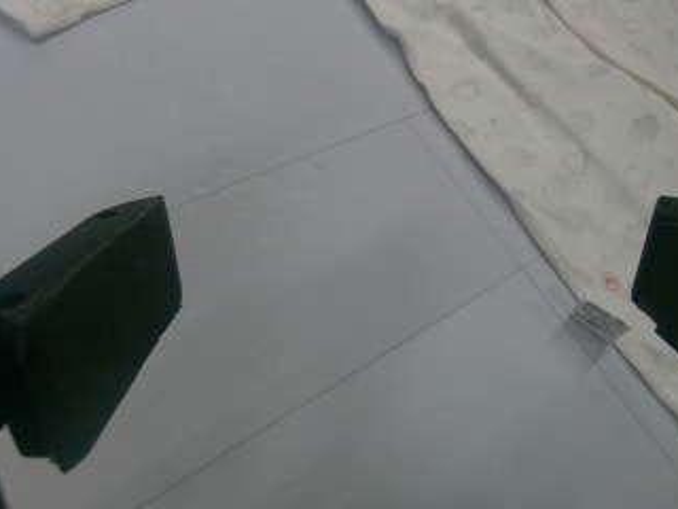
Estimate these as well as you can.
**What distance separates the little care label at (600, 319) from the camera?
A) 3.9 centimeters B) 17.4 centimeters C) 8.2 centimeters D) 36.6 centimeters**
B) 17.4 centimeters

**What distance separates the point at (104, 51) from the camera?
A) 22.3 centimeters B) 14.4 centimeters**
A) 22.3 centimeters

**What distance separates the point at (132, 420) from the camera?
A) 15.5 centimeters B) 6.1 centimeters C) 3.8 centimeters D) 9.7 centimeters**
A) 15.5 centimeters

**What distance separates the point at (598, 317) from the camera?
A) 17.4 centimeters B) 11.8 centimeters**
A) 17.4 centimeters

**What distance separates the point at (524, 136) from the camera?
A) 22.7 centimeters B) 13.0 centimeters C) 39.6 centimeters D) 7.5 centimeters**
A) 22.7 centimeters

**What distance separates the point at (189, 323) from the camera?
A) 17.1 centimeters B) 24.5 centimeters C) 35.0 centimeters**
A) 17.1 centimeters

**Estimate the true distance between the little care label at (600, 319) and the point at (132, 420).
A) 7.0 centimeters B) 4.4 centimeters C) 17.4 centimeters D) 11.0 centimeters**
C) 17.4 centimeters

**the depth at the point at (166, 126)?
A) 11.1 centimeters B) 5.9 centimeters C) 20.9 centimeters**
C) 20.9 centimeters

